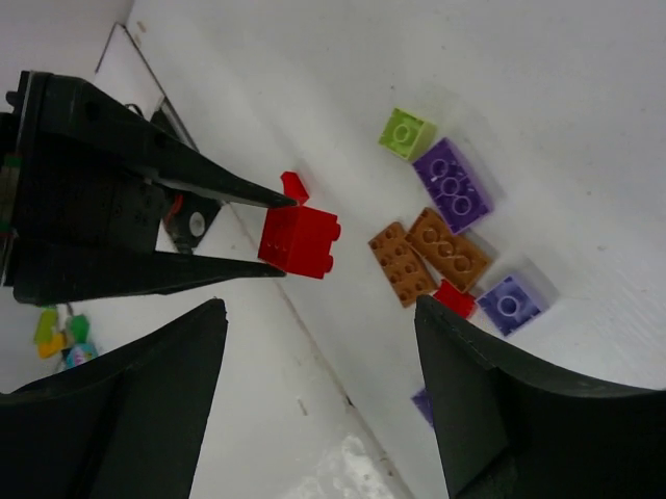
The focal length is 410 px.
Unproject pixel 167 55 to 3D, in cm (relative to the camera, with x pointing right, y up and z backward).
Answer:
(-22.5, 26.4, -54.5)

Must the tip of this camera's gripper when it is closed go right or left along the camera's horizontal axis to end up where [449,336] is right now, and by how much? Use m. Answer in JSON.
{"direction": "right", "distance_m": 0.035}

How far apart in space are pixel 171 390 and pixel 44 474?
4.0cm

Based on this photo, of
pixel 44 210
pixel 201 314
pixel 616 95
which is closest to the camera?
pixel 201 314

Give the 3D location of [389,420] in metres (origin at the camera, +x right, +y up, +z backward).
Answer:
(0.047, -0.143, -0.349)

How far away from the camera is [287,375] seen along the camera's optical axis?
421 mm

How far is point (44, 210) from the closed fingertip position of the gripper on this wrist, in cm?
10.9

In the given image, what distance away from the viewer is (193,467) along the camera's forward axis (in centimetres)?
11.4

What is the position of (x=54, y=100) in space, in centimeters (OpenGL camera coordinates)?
(-9.9, 5.4, -14.4)

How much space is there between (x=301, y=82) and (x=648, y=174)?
0.294 metres

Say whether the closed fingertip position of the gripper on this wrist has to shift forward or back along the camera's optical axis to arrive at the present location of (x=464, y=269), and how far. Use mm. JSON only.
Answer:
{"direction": "forward", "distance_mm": 143}

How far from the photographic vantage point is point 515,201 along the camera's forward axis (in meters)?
0.279

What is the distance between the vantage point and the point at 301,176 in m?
0.401

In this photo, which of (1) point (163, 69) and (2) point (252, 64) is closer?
(2) point (252, 64)

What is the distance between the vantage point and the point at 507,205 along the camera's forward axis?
0.928 ft

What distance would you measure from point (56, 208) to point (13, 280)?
0.030m

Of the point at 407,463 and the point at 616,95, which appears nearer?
the point at 616,95

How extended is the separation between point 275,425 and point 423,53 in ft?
1.252

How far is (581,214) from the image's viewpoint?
0.837 feet

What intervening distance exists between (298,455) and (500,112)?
14.33 inches

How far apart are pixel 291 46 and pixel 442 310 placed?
0.362 meters

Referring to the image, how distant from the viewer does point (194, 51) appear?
50.6 cm

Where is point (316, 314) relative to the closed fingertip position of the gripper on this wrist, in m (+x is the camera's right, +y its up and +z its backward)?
(-0.012, -0.040, -0.248)

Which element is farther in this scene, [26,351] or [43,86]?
[26,351]

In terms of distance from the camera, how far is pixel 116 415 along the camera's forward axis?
0.244ft

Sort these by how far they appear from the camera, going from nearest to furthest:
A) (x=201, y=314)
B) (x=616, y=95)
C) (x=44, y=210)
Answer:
(x=201, y=314) → (x=44, y=210) → (x=616, y=95)

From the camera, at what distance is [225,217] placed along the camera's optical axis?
1.562ft
